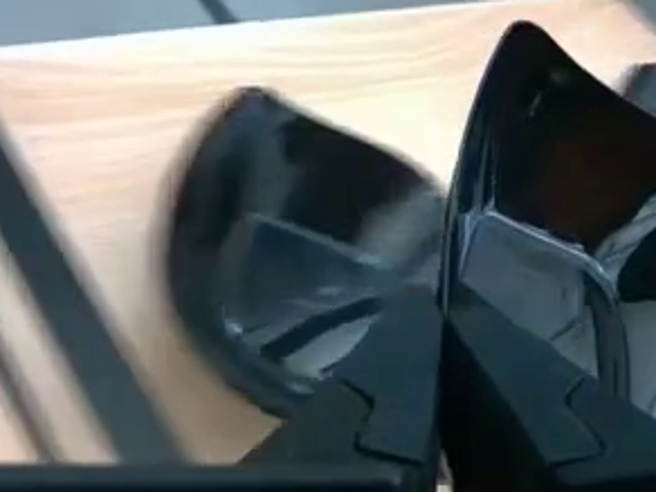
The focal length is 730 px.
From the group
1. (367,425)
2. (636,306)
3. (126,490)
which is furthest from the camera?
(636,306)

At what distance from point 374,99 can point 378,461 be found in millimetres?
213

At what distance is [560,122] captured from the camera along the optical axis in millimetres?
144

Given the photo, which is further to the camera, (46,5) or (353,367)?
(46,5)

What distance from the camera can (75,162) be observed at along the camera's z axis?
0.190 m

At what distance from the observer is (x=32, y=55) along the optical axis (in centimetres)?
20.6

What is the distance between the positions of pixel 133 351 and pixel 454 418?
3.82 inches

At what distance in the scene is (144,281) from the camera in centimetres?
17.8

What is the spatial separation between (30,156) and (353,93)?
11.5 centimetres

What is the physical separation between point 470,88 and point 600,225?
0.161 meters

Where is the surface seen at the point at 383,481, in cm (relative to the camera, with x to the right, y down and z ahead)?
(0.3, 1.1, 3.6)

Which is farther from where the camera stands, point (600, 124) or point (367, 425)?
point (600, 124)

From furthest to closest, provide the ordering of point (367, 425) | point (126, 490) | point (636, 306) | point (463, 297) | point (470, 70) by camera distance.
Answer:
point (470, 70) > point (636, 306) > point (463, 297) > point (367, 425) > point (126, 490)

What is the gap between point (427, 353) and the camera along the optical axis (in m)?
0.081

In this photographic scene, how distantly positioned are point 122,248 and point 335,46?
0.425ft

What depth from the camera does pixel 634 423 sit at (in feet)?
0.212

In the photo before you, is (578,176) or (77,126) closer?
(578,176)

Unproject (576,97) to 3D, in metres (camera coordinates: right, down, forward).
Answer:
(0.051, -0.031, 0.146)

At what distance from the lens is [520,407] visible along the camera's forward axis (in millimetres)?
68

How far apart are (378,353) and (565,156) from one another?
8.0 cm

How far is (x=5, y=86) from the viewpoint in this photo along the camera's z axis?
0.195 m

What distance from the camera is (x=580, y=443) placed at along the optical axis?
2.41 inches

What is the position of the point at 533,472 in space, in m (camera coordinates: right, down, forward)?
(0.018, 0.019, 0.063)
